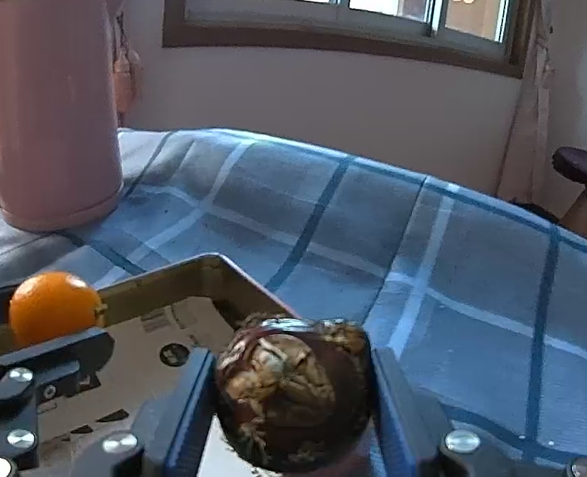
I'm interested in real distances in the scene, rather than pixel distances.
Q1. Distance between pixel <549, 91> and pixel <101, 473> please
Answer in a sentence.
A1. Pixel <101, 473> lies at a distance from pixel <549, 91> of about 103.8 in.

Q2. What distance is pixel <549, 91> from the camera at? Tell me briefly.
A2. Pixel <549, 91> sits 81.0 in from the camera.

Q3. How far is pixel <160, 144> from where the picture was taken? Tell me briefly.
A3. The depth at pixel <160, 144> is 18.7 in.

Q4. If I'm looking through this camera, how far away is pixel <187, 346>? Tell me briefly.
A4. From the lens, pixel <187, 346> is about 10.2 in away.

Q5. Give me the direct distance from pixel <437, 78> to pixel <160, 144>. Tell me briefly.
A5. Pixel <437, 78> and pixel <160, 144> are 60.7 in apart.

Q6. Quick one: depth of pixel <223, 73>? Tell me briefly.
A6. Measured from the camera, pixel <223, 73> is 46.7 in away.

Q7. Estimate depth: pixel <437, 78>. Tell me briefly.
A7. The depth at pixel <437, 78> is 66.5 in.

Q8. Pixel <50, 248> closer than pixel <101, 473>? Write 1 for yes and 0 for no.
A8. 0

